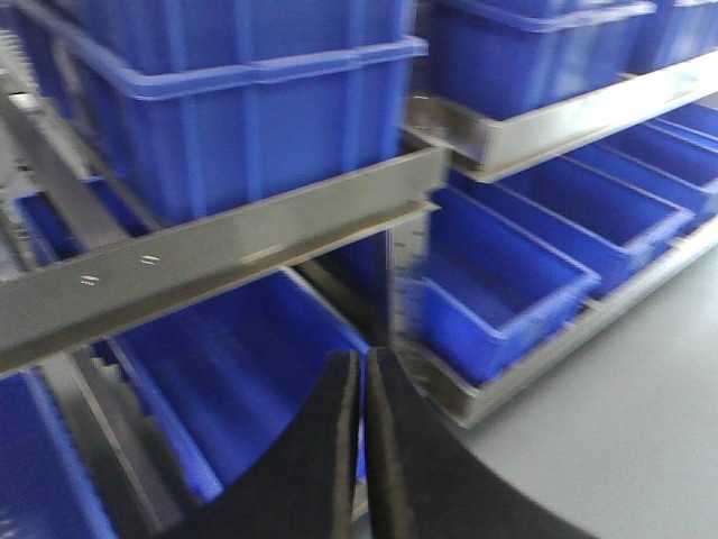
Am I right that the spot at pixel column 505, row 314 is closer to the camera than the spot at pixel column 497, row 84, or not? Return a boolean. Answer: False
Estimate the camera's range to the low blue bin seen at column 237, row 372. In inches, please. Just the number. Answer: 45.2
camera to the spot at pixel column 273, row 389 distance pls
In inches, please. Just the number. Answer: 44.2
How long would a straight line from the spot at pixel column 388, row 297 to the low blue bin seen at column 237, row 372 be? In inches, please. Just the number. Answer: 15.0
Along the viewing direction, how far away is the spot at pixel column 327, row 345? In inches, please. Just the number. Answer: 43.5
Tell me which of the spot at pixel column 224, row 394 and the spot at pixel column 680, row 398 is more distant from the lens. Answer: spot at pixel column 680, row 398
